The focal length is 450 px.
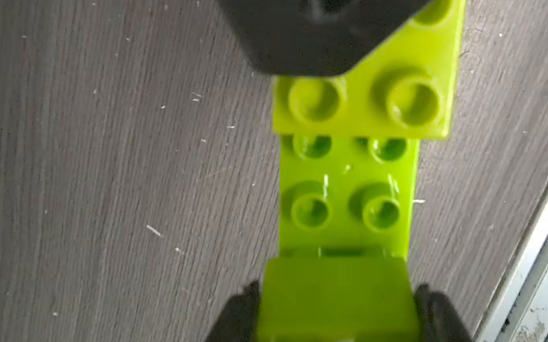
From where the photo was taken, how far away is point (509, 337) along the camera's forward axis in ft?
0.931

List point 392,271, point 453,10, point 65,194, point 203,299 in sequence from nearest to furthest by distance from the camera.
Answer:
point 453,10
point 392,271
point 65,194
point 203,299

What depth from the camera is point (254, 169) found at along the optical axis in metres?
0.244

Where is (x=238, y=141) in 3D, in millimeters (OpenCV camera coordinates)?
(-17, -16, 237)

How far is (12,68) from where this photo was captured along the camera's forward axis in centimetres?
22.9

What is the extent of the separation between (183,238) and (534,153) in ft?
0.644

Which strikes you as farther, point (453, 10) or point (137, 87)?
point (137, 87)

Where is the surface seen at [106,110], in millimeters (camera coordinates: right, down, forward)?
(-83, -31, 235)

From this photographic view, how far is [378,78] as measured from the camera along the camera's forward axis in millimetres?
71

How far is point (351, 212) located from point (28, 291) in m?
0.252

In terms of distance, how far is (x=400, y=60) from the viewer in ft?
0.225

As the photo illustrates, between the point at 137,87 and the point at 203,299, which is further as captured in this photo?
the point at 203,299

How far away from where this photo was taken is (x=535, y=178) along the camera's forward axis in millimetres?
235

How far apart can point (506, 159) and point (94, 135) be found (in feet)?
0.712

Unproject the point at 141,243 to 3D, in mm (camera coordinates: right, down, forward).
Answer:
(-71, 34, 270)

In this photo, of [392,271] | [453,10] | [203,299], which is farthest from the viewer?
[203,299]

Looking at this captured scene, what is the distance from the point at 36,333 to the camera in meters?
0.303

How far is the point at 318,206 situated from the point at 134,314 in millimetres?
225

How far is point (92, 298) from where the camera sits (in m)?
0.289

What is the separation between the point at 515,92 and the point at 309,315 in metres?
0.182

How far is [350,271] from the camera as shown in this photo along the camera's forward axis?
0.313ft

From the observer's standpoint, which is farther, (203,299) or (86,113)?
(203,299)
